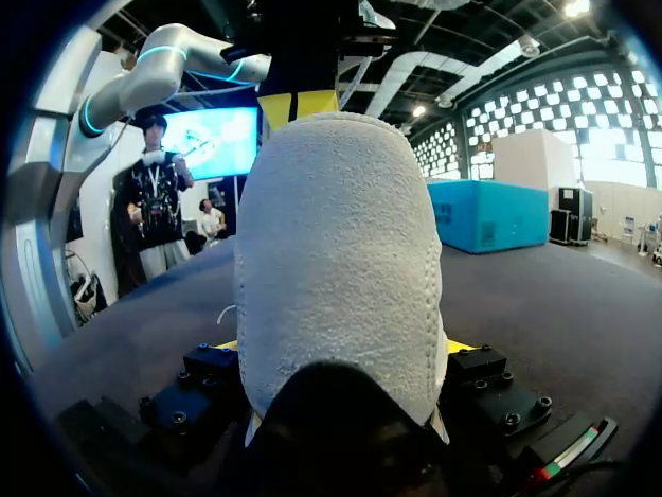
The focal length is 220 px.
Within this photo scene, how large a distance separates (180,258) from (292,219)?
171.9 centimetres

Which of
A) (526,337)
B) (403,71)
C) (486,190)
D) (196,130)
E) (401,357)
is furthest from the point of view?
(403,71)

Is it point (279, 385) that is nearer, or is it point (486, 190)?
point (279, 385)

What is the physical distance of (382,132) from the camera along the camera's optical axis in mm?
61

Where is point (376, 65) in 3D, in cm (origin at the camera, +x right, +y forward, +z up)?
(104.3, 413.8, 465.2)

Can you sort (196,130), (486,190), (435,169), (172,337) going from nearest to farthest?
(172,337) < (486,190) < (196,130) < (435,169)

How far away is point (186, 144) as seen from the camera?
1452 millimetres

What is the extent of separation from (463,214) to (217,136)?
6.346ft

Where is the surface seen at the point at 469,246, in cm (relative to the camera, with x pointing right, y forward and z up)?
(26.4, 36.7, 0.6)

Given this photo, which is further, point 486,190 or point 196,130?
point 196,130

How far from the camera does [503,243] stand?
1.179 feet

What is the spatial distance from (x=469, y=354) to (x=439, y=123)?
8.060 meters

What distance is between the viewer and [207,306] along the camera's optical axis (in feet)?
0.765

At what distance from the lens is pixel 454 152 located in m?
5.672

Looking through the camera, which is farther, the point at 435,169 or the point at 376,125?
the point at 435,169

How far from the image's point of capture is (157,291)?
0.921 feet

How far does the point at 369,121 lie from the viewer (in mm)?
61

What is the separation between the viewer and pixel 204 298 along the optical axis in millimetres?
256

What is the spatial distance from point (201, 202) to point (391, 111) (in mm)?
6597

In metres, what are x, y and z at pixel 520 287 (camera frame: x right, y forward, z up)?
(0.236, 0.201, -0.048)

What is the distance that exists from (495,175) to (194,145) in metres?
6.170

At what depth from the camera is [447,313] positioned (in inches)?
7.27

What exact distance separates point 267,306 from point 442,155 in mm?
7685
